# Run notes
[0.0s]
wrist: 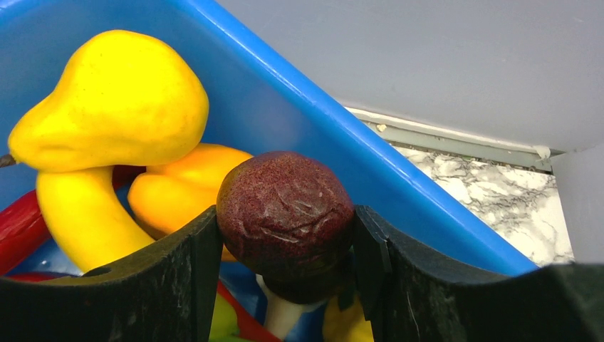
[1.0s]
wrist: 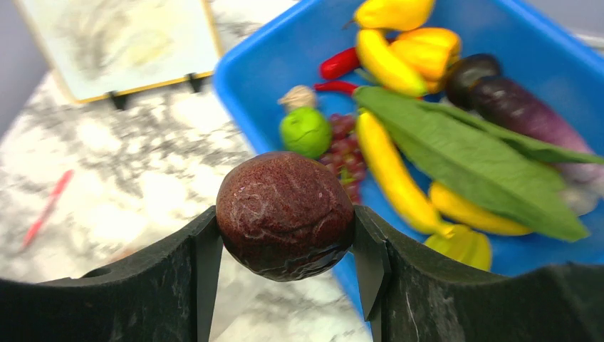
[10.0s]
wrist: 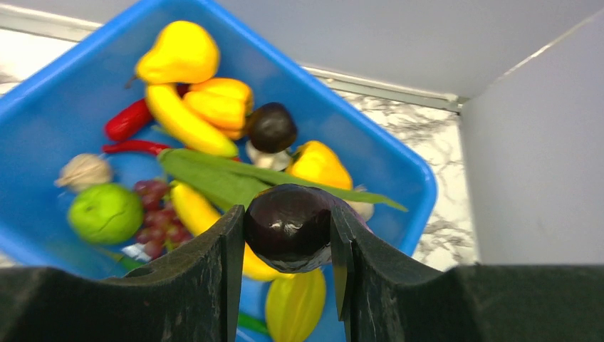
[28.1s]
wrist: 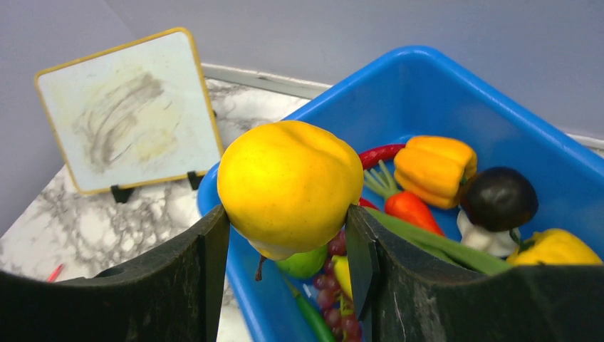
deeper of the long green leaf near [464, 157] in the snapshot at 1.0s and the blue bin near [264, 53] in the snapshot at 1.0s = the blue bin
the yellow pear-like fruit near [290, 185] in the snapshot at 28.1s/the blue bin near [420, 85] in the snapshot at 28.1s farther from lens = the blue bin
